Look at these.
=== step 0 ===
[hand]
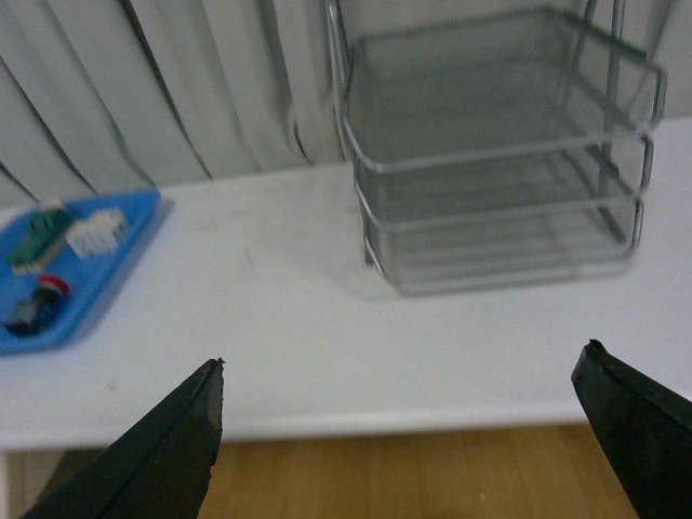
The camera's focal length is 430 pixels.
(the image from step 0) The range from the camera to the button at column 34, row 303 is 51.6 centimetres.
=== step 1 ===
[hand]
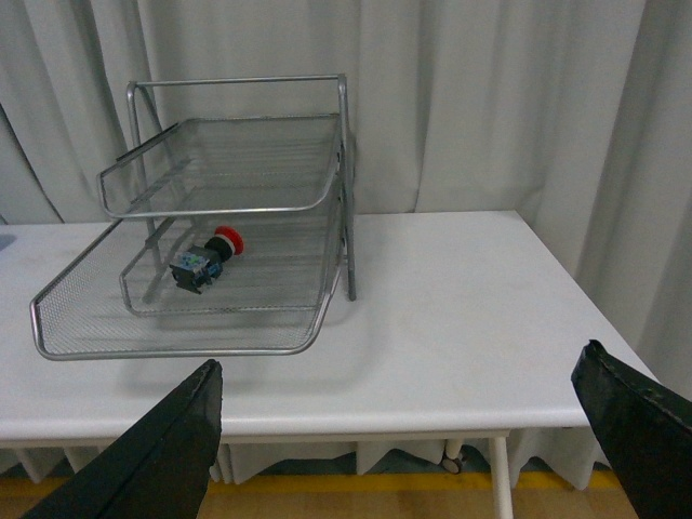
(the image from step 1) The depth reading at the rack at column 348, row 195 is 56.1 centimetres.
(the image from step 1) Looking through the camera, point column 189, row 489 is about 8.1 centimetres away.
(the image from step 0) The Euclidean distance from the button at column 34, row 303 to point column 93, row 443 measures 21.8 centimetres.
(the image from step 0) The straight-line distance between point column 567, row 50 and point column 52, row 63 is 72.4 centimetres.
